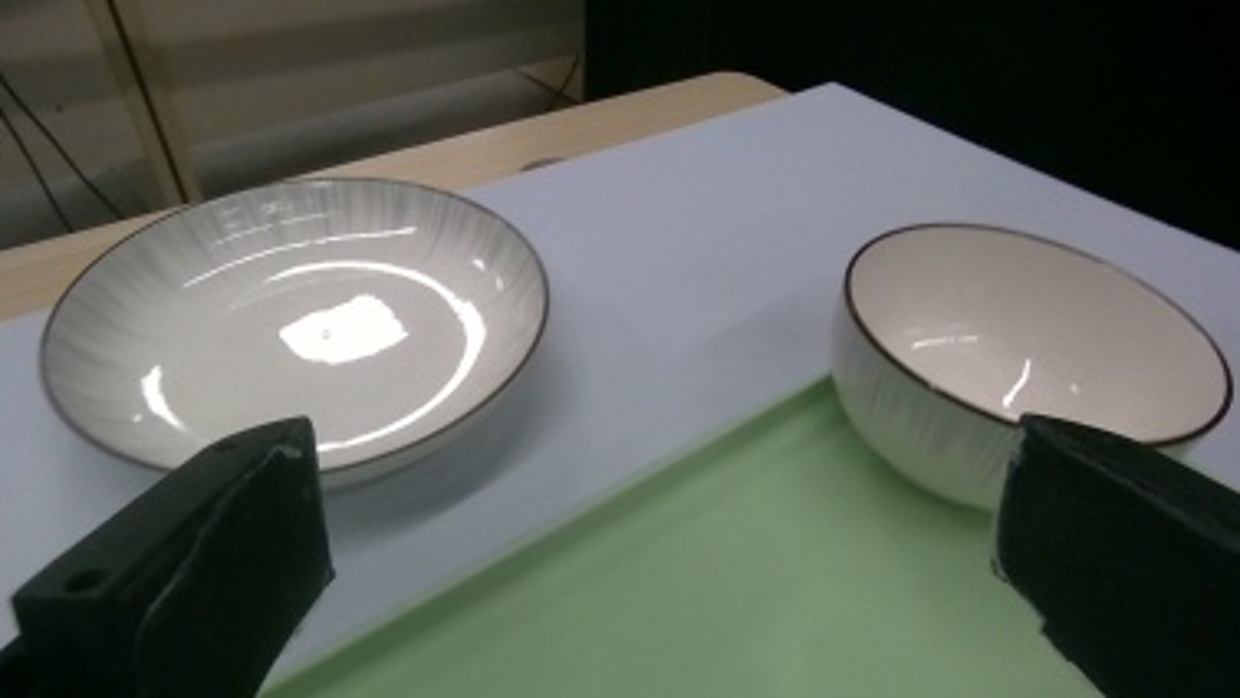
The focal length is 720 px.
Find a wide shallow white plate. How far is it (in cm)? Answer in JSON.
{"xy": [294, 311], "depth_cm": 30.3}
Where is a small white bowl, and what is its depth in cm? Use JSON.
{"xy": [1027, 353], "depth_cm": 27.5}
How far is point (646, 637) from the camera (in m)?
0.21
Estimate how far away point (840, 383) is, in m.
0.24
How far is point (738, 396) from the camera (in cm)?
29.1
